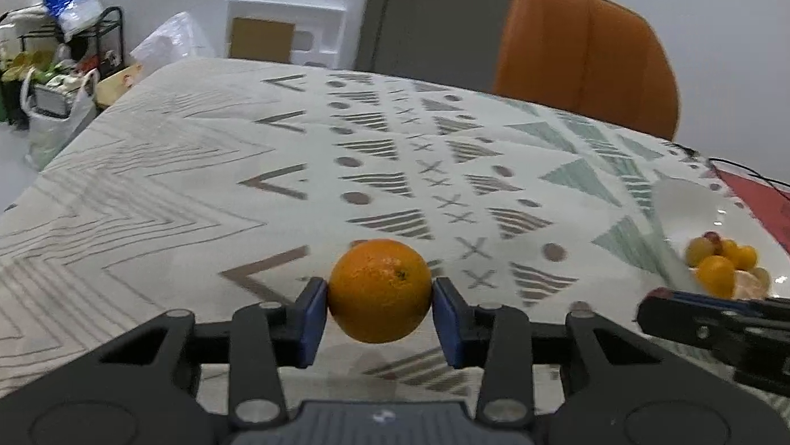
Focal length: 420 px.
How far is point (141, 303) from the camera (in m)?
0.17
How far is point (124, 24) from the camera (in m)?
1.43
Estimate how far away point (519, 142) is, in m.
0.38
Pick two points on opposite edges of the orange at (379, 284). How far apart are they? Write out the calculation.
Real span ≈ 3.6 cm
Opposite edges: (377, 239), (382, 343)
Span in pixels = √((382 − 377)² + (343 − 239)²) = 104 px
